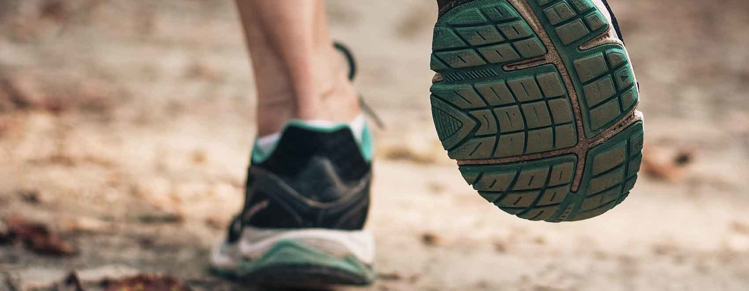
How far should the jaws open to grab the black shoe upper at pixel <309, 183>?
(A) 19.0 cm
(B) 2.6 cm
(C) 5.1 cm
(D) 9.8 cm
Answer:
(D)
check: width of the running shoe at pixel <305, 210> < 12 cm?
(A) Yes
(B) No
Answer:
(A)
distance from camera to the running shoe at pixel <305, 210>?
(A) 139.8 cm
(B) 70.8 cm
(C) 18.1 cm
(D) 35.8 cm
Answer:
(B)
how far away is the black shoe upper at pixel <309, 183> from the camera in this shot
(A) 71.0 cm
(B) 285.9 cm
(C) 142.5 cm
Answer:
(A)
